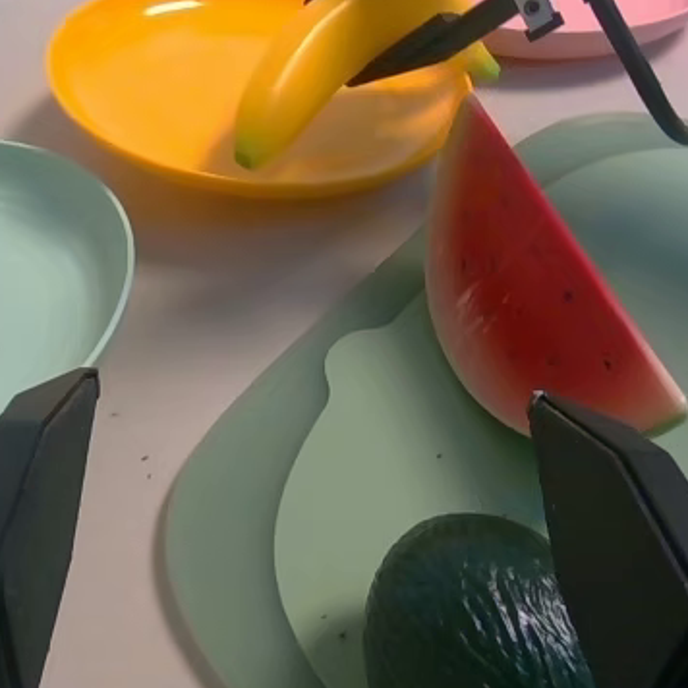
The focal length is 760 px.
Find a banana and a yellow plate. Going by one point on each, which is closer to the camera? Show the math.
Banana: pixel (327, 64), depth ≈ 30.6 cm
Yellow plate: pixel (145, 105), depth ≈ 38.1 cm
Compare the depths: 30.6 < 38.1
Answer: banana
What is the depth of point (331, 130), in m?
0.359
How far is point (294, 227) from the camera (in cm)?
32.6
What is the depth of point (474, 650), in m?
0.146
